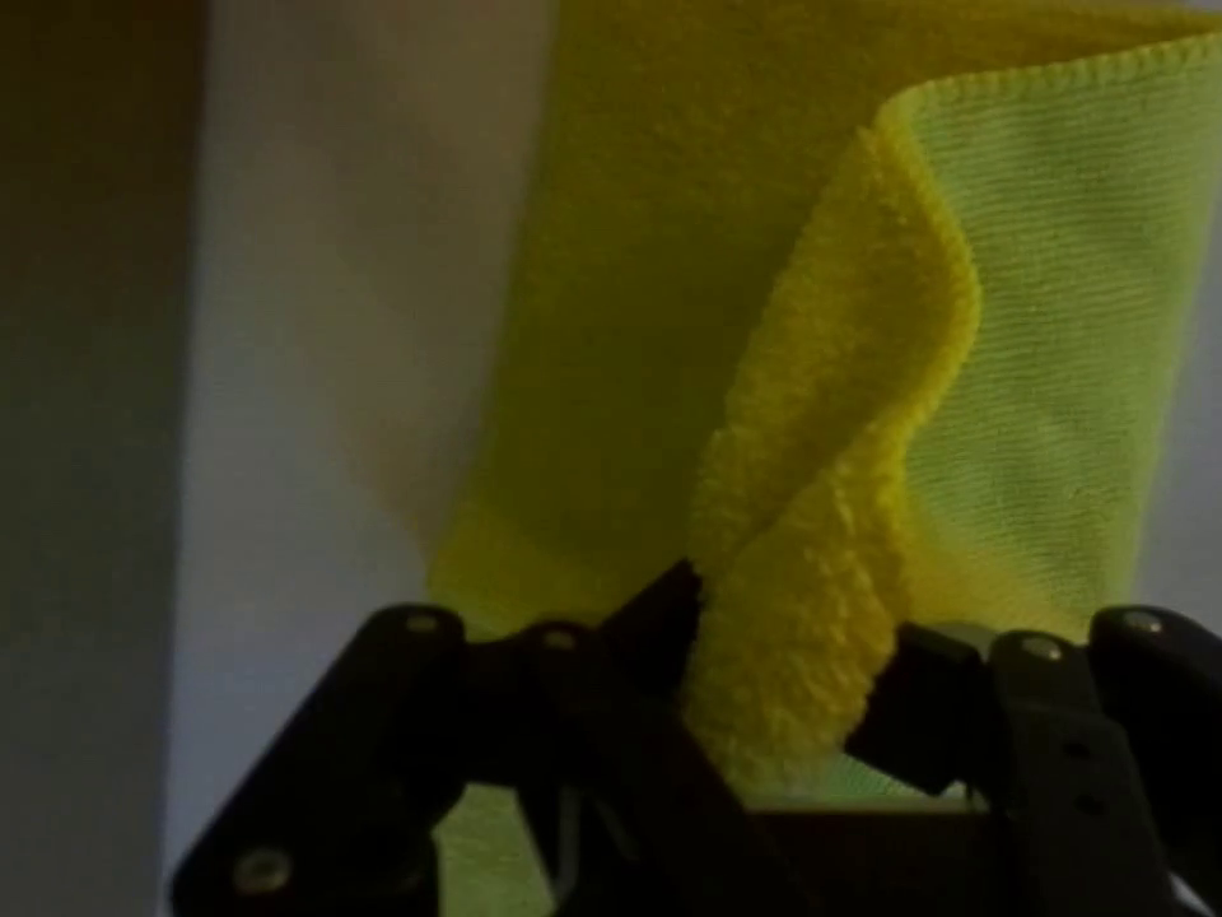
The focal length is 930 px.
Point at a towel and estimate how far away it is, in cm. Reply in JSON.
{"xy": [864, 220], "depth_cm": 14.3}
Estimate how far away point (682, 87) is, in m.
0.170
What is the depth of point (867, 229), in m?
0.143
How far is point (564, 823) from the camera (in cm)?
11.6
